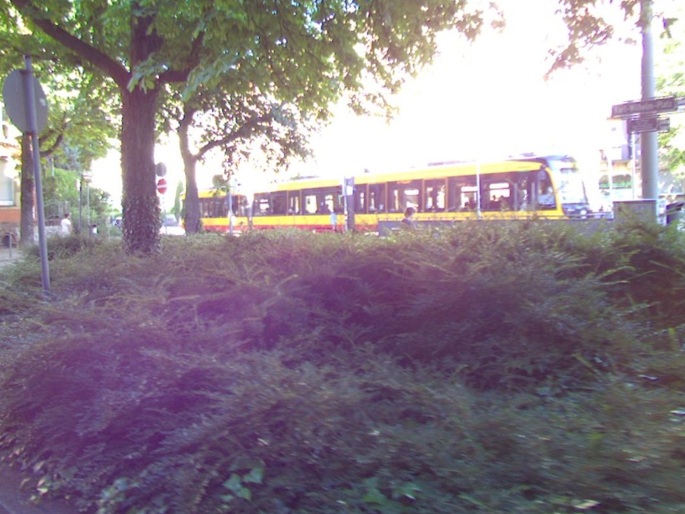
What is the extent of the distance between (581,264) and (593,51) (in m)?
4.43

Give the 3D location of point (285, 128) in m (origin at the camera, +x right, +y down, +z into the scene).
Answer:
(-1.72, -3.75, 19.43)

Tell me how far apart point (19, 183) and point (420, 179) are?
20.3 metres

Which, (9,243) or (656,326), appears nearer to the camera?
(656,326)

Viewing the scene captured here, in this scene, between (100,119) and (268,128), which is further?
(268,128)

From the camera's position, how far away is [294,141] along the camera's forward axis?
76.8 feet

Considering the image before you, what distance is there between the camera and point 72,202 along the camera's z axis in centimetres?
4204

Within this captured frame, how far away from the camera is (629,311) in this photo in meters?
4.47

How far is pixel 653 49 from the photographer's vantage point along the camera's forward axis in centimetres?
1105

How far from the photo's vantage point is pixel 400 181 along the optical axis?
3224 cm

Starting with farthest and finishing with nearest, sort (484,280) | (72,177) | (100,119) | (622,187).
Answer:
(622,187) → (72,177) → (100,119) → (484,280)

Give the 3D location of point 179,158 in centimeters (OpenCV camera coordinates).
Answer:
(-621, -364, 2450)

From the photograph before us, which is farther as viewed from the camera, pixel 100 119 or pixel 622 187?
pixel 622 187

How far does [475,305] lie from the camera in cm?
492

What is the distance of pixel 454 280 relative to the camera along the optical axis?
188 inches

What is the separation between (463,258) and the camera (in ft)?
15.9

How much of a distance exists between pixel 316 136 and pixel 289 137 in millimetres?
1277

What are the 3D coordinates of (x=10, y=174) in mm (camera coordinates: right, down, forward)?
(-16955, -4072, 32405)

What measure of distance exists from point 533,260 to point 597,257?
0.81 m

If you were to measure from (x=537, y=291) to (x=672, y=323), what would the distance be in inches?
54.4

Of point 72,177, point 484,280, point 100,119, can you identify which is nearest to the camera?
point 484,280

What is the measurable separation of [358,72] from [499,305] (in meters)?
9.21

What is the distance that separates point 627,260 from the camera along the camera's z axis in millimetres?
5825
